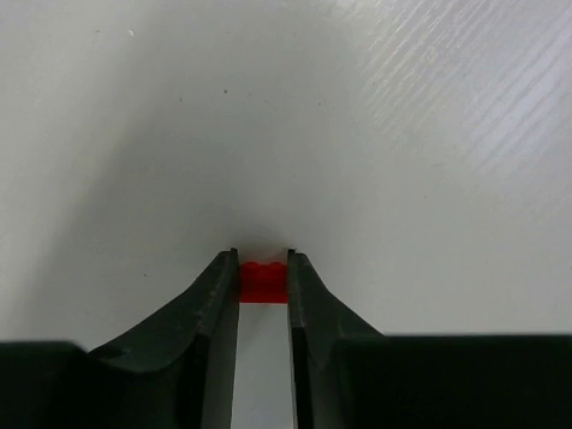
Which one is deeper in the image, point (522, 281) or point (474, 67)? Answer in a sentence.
It would be point (522, 281).
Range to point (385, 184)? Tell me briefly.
5.6 in.
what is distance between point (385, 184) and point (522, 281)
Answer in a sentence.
I get 2.3 in.
